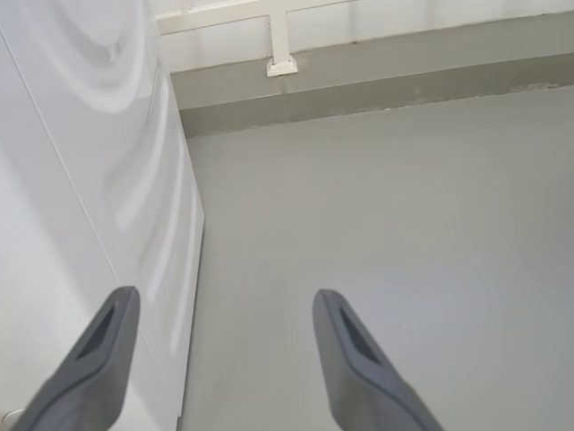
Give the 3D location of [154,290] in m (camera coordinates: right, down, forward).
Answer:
(-0.133, 0.077, 0.434)

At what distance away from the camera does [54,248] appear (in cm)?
25.4

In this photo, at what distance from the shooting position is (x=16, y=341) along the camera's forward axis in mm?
304

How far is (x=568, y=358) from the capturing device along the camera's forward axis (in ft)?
1.71

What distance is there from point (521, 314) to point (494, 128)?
0.45m

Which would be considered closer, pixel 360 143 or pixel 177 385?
pixel 177 385

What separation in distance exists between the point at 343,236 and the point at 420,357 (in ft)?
0.75

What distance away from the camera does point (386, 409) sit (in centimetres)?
7.8

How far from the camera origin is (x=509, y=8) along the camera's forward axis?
1122 millimetres

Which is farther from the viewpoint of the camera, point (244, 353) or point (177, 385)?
point (244, 353)

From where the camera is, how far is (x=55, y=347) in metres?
0.31

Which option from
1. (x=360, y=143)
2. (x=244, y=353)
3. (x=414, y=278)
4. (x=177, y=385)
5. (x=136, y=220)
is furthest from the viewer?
(x=360, y=143)

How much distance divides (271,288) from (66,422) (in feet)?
1.88

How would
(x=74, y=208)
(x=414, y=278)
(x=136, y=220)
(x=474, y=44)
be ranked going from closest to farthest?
1. (x=74, y=208)
2. (x=136, y=220)
3. (x=414, y=278)
4. (x=474, y=44)

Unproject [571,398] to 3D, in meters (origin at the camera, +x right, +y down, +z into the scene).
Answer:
(0.284, 0.184, 0.484)

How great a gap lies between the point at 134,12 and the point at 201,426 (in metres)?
0.46

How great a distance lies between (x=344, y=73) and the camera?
1.01m

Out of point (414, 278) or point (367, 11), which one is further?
point (367, 11)

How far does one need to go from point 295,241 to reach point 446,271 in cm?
21.4

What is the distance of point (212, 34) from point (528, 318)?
0.84 metres

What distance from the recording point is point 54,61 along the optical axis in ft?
0.88

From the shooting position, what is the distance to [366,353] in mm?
92

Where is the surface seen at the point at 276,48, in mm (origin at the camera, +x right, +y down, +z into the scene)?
(-24, -365, 996)
